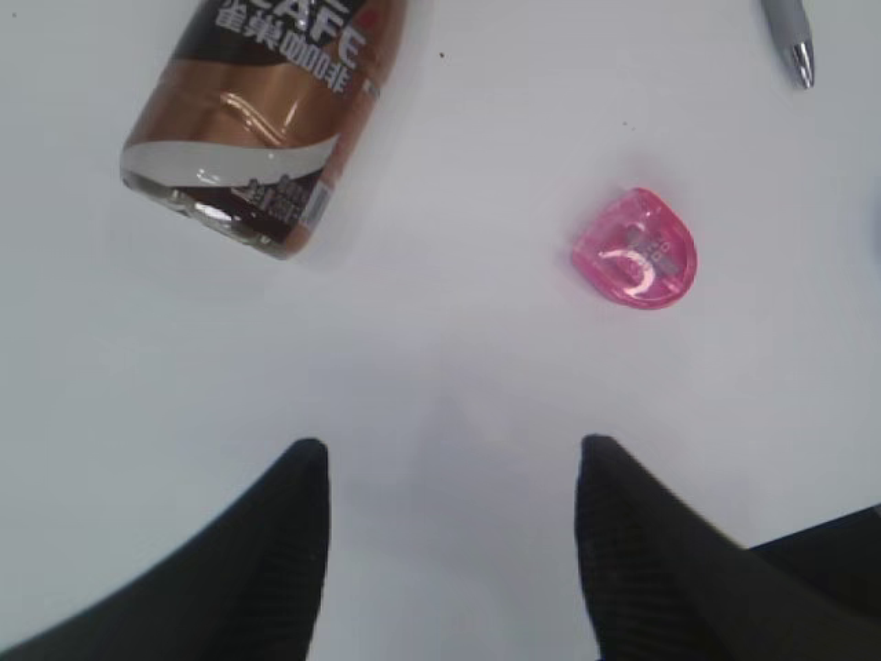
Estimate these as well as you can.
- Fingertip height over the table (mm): 134
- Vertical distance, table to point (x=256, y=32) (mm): 59
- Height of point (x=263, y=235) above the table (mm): 54
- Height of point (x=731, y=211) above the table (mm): 0
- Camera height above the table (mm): 249
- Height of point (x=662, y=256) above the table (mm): 17
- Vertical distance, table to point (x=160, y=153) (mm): 60
